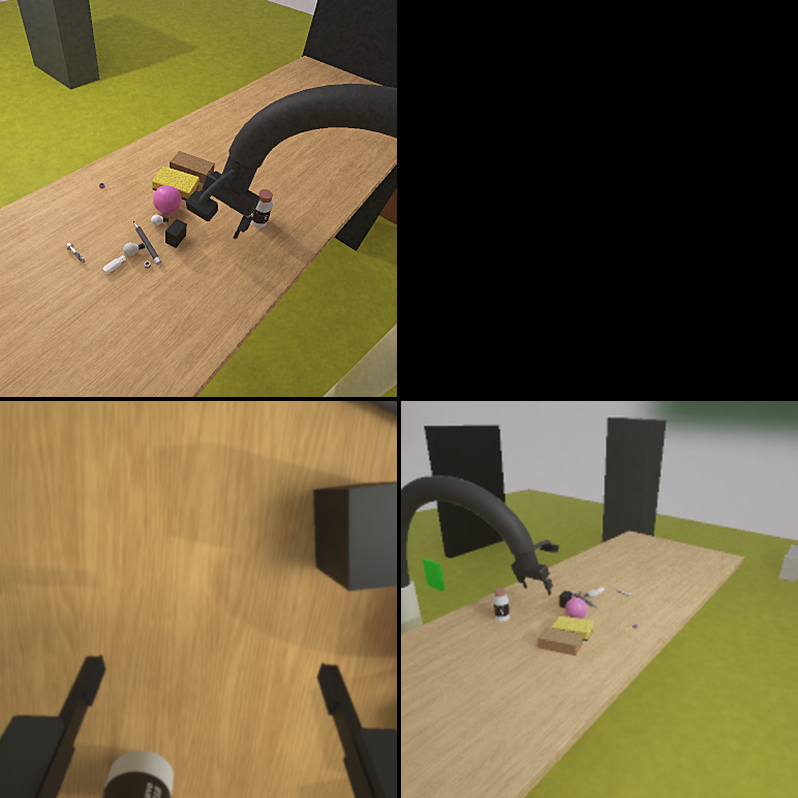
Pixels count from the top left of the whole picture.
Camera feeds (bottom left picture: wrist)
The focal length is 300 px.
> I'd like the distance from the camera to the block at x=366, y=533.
11.6 cm
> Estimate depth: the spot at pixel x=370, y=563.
12.0 cm
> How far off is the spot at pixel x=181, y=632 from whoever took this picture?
17.8 cm
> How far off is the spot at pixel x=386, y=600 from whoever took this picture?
16.8 cm
